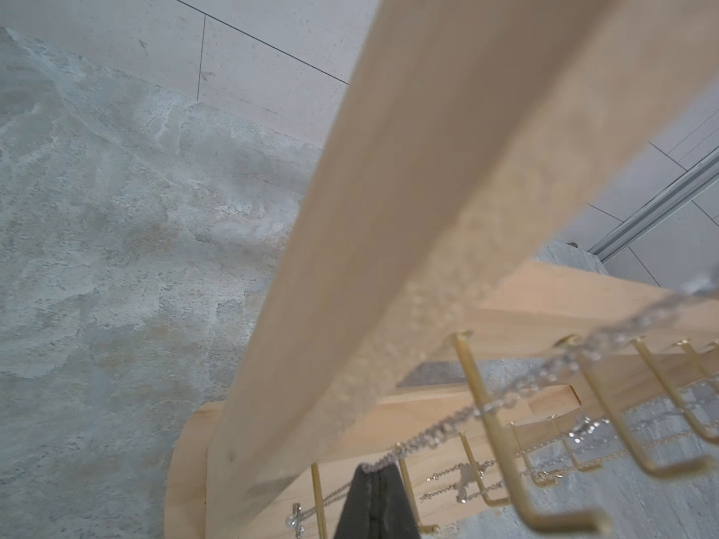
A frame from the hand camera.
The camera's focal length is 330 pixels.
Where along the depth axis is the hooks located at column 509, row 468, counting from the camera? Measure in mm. 50 millimetres
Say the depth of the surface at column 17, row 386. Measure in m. 0.166 metres
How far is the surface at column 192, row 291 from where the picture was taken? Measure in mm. 232 millimetres
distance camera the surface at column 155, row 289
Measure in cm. 22.2 centimetres
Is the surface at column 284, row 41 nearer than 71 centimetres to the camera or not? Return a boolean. true
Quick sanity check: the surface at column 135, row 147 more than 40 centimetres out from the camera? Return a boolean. false
